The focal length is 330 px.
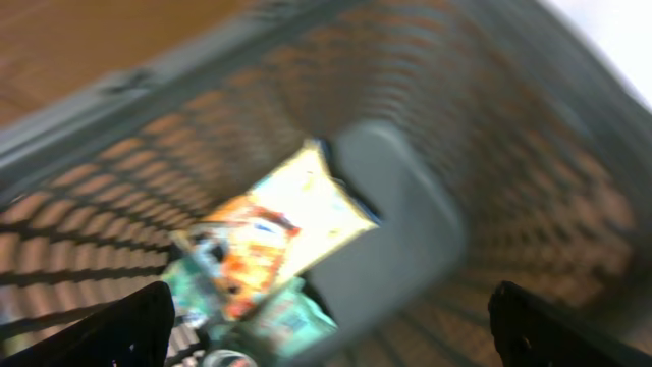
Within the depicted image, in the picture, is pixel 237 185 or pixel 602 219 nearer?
pixel 602 219

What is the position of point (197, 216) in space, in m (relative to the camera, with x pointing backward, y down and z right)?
(-0.399, 0.039, -0.158)

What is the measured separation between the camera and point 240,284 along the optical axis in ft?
1.267

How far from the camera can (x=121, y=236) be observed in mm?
325

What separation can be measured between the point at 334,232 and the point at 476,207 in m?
0.174

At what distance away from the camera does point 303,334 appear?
37.6 centimetres

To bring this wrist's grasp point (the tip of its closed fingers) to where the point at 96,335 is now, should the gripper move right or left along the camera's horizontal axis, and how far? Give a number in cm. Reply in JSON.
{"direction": "left", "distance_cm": 4.9}

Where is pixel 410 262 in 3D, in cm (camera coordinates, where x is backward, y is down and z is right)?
(-42.0, 10.0, 10.4)

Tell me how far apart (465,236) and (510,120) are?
18.6 cm

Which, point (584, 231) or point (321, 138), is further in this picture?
point (321, 138)

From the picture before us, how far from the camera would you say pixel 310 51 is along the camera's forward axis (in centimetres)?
28.7

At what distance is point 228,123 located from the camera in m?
0.298

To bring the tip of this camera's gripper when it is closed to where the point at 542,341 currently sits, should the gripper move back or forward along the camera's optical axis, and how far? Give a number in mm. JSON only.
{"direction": "back", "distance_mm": 27}

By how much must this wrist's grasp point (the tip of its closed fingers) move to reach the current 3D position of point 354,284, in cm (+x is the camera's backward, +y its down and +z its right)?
(-31.7, 9.2, 3.3)

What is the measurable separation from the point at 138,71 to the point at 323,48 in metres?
0.152

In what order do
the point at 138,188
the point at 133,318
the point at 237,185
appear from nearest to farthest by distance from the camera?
the point at 133,318, the point at 138,188, the point at 237,185

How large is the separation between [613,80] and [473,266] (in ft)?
0.841

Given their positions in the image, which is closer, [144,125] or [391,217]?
[144,125]

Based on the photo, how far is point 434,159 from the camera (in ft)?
1.397

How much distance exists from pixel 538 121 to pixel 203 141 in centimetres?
28.2

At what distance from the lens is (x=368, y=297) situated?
0.408m

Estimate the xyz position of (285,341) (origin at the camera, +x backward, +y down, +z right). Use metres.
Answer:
(-0.372, 0.177, -0.048)

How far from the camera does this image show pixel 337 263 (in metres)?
0.421

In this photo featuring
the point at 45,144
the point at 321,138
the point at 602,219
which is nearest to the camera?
the point at 45,144

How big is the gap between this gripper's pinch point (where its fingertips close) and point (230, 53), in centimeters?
20.8

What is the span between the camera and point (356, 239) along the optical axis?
42.9 cm

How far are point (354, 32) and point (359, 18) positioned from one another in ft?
0.041
